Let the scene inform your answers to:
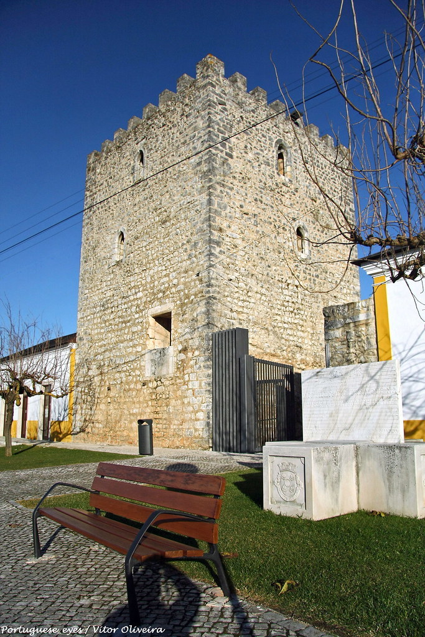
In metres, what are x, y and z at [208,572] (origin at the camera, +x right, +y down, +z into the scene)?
(-0.03, 1.76, 3.43)

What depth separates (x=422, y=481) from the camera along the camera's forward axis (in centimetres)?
480

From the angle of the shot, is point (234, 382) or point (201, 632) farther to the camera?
point (234, 382)

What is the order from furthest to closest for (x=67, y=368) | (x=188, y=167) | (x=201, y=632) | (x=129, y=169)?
1. (x=67, y=368)
2. (x=129, y=169)
3. (x=188, y=167)
4. (x=201, y=632)

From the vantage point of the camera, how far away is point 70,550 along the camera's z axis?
4090 millimetres

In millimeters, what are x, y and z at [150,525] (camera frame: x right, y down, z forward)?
(-365, 1224, 2938)

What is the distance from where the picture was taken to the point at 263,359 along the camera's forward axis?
1233 cm

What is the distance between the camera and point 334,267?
16.5 meters

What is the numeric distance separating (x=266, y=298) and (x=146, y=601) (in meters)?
11.0

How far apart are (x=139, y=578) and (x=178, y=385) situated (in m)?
9.15

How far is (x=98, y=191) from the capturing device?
16875 mm

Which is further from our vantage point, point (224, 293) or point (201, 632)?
point (224, 293)

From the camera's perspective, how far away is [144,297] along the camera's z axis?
14109mm

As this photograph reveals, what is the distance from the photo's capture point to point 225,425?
1127cm

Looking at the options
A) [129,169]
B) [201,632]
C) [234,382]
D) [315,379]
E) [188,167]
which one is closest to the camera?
[201,632]

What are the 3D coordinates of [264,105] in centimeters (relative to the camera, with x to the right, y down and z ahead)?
(153, -631, 1470)

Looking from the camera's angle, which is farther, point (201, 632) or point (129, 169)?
point (129, 169)

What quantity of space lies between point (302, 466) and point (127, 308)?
10.7m

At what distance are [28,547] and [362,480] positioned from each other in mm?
3255

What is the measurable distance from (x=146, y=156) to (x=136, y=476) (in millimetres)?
12576

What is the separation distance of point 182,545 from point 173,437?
9.40 meters

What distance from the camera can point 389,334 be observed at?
9.48 meters

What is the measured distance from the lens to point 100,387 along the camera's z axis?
607 inches
